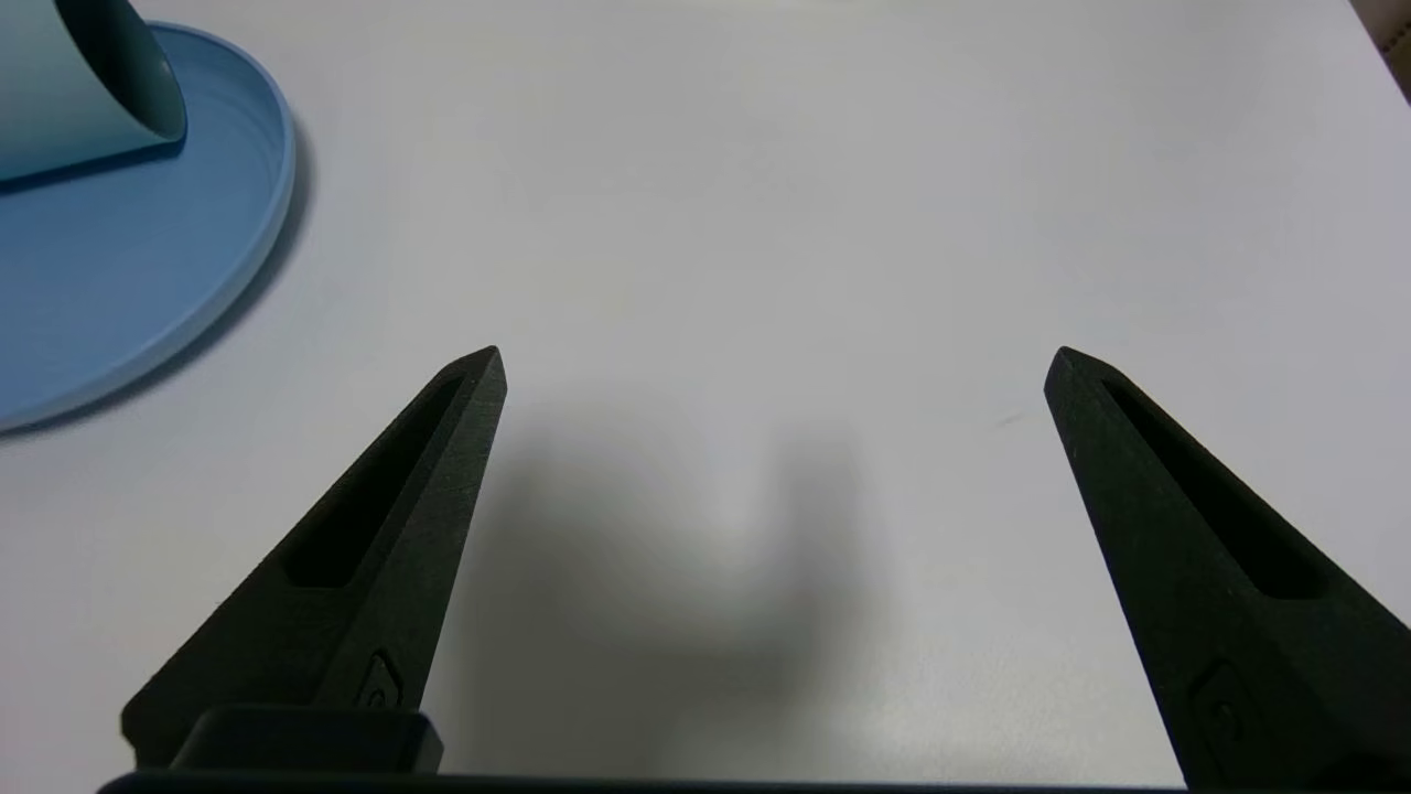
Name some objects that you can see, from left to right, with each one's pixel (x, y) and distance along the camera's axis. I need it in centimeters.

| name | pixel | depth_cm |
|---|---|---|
| light blue cup | [81, 81] | 26.1 |
| blue plate | [108, 272] | 27.0 |

